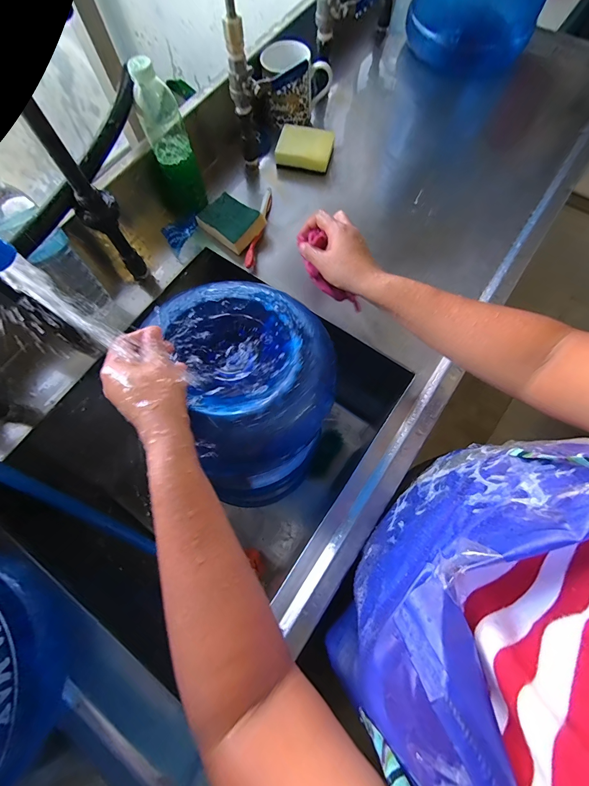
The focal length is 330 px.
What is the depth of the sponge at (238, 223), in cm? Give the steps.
Edges: (268, 191), (219, 242)
True span ~ 12.4 cm
Span in the image = sqrt((268 - 219)**2 + (242 - 191)**2) = 71 px
Depth = focal length * true span / span in the image = 330 * 12.4 / 71 = 57.6 cm
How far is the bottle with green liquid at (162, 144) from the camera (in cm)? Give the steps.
Edges: (139, 55), (192, 214)
True span ~ 26.5 cm
Span in the image = sqrt((192 - 139)**2 + (214 - 55)**2) = 168 px
Depth = focal length * true span / span in the image = 330 * 26.5 / 168 = 52.1 cm
